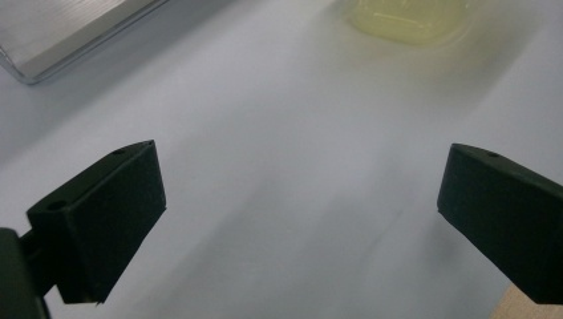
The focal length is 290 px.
Question: What distance is the surface at (434, 239) from the camera at?
Answer: Approximately 0.117 m.

Question: Can you estimate how far the surface at (203, 238) is from the surface at (535, 166)?
Answer: About 0.149 m.

Question: In this picture, how far from the camera is the surface at (203, 238)?
Answer: Somewhere near 0.125 m.

Question: Please tell me the depth of the surface at (298, 140) as seen from the camera.
Answer: 0.144 m from the camera.

Question: What's the depth to the surface at (112, 215)?
Answer: The surface at (112, 215) sits about 0.067 m away.

